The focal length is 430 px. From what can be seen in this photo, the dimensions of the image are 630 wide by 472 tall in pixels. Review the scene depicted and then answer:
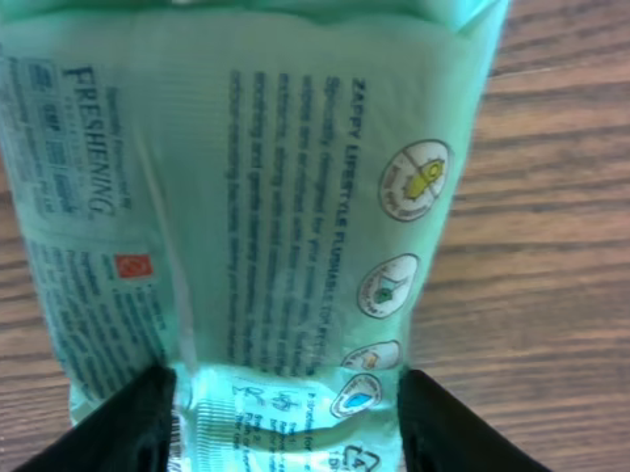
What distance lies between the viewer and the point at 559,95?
9.2cm

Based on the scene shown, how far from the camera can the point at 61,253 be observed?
7.6 centimetres

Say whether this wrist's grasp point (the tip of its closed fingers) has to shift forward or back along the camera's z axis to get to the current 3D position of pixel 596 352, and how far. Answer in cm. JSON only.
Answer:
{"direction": "forward", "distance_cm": 2.5}

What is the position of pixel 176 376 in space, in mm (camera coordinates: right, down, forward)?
(-29, 30, 89)

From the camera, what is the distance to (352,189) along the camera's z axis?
0.074 m

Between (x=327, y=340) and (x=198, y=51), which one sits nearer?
(x=198, y=51)

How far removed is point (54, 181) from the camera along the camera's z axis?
7.1 cm

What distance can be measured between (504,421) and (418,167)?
0.300 feet

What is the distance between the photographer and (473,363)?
11.7 cm

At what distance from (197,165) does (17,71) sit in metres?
0.031

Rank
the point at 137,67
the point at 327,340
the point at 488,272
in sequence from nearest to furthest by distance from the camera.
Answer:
the point at 137,67
the point at 327,340
the point at 488,272

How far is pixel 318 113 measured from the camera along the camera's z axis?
0.069 m

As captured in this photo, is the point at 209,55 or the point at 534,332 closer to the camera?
the point at 209,55

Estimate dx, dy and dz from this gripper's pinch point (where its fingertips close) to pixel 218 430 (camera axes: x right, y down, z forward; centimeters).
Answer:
(-1.7, 0.9, -0.2)

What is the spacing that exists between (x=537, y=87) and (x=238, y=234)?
6.9cm

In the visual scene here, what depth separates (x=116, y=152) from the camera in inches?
2.72

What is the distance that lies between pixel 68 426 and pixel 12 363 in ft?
0.077

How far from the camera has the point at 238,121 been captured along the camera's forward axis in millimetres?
68

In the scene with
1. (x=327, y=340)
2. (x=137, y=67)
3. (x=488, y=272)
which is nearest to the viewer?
(x=137, y=67)

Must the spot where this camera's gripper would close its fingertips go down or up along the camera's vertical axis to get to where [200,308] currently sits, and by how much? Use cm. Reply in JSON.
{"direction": "up", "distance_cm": 2.0}

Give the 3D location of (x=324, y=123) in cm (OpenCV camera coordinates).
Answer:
(0.2, -1.8, 7.0)

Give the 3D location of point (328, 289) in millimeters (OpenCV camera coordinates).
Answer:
(3, 10, 81)

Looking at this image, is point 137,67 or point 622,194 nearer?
point 137,67

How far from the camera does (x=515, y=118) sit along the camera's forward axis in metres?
0.093

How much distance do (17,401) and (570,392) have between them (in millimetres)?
151

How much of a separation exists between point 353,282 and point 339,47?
0.041 meters

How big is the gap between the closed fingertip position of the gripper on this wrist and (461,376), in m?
0.051
